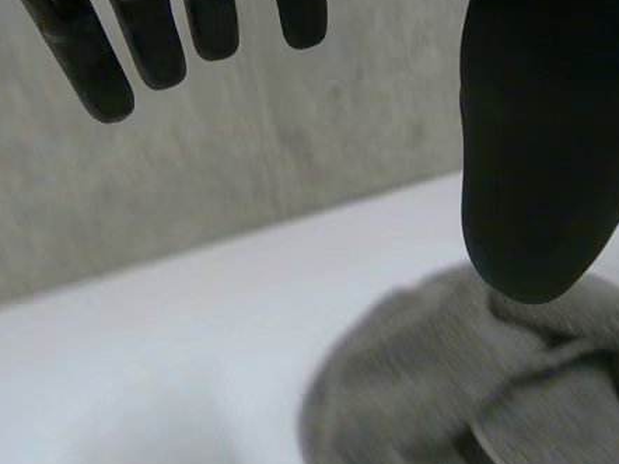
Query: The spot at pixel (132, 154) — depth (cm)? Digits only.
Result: 63.7
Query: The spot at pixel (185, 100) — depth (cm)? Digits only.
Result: 64.0
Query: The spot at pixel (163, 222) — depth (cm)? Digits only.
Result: 67.2
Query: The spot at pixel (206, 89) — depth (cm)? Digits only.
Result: 64.5
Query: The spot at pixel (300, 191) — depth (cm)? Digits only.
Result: 72.6
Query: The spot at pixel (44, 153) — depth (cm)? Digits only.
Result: 60.2
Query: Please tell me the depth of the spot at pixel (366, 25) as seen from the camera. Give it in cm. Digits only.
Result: 69.3
